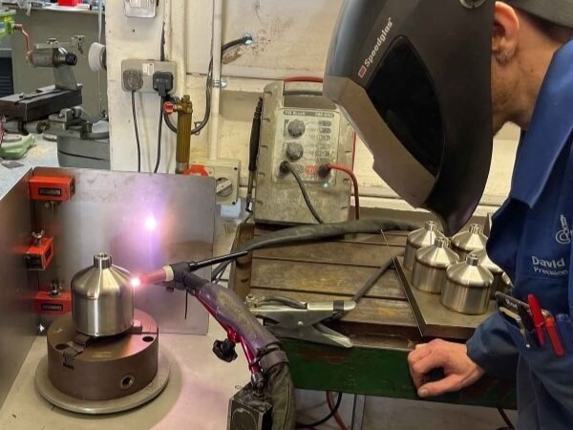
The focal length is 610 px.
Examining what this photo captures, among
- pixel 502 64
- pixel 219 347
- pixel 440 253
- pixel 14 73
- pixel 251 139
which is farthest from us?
pixel 14 73

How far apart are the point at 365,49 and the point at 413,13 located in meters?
0.07

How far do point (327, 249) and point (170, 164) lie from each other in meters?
0.63

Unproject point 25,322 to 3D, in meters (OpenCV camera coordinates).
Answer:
(-0.49, 0.20, 1.13)

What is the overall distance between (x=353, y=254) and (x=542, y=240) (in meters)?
0.62

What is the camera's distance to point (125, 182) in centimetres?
115

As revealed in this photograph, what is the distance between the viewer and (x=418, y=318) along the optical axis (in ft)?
3.48

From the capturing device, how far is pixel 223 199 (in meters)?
1.70

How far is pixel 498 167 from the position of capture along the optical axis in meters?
1.84

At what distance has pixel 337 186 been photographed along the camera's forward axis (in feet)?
5.01

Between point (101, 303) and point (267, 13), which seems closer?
point (101, 303)

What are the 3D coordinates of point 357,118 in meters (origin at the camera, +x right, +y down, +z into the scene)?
(0.09, -0.12, 0.79)

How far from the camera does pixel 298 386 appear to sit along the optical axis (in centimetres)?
102

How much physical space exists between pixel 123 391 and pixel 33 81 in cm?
387

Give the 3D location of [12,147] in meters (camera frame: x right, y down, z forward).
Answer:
(-1.79, -0.44, 3.96)

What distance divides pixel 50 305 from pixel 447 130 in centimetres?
85

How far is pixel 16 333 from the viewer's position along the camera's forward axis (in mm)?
1074

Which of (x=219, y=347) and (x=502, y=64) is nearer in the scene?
(x=502, y=64)

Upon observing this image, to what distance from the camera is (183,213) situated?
117 centimetres

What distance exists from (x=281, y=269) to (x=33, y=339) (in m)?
0.50

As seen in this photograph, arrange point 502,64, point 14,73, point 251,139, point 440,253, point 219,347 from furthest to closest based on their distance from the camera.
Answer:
point 14,73 → point 251,139 → point 440,253 → point 219,347 → point 502,64

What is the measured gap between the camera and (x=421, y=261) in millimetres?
1147
